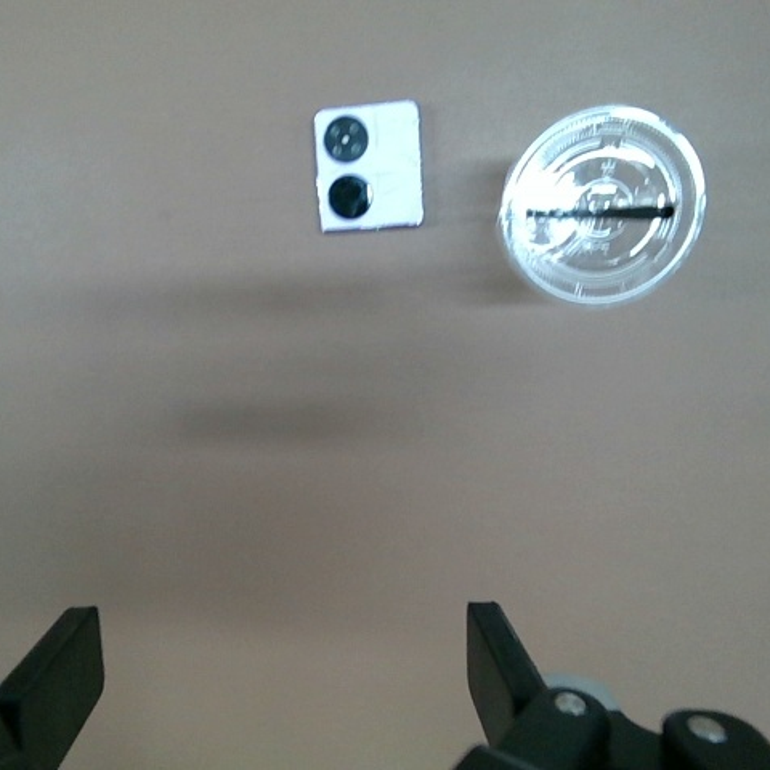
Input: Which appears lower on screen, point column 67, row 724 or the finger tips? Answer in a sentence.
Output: In the image, point column 67, row 724 appears lower than the finger tips.
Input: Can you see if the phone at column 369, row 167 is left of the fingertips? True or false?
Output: false
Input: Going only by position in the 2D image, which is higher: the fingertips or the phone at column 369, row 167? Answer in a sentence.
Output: In the 2D image, the phone at column 369, row 167 appears higher than the fingertips.
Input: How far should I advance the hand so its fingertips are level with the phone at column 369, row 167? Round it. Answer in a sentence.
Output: In the pointing direction, the distance still to close between the jaws and the phone at column 369, row 167 is 0.31 m.
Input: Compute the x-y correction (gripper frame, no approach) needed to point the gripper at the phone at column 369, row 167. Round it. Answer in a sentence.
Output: The alignment correction needed for the phone at column 369, row 167 in the end effector's frame is 0.05 m right and 0.18 m up.
